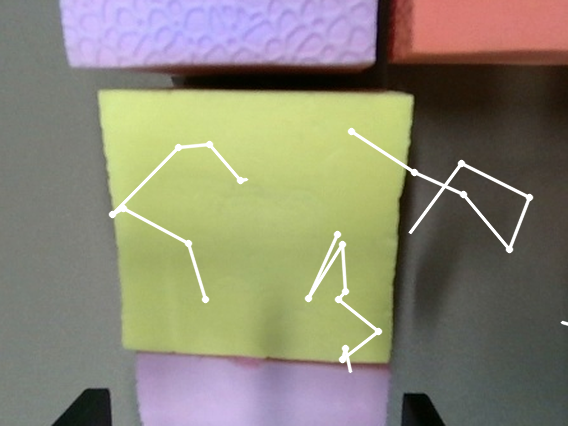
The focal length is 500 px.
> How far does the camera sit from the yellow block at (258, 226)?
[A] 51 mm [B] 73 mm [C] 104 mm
C
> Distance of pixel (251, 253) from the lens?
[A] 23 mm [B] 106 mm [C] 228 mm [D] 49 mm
B
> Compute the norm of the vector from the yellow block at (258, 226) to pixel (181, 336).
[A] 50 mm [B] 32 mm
B
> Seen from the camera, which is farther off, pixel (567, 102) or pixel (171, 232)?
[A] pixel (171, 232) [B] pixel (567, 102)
B
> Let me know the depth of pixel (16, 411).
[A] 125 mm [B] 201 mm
B
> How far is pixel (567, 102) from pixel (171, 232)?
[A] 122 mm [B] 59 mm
A
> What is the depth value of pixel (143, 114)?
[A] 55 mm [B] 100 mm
B
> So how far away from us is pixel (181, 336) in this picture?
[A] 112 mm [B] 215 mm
A
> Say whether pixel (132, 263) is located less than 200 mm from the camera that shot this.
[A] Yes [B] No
A
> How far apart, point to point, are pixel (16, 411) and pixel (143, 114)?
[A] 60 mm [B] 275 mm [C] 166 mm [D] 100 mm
C
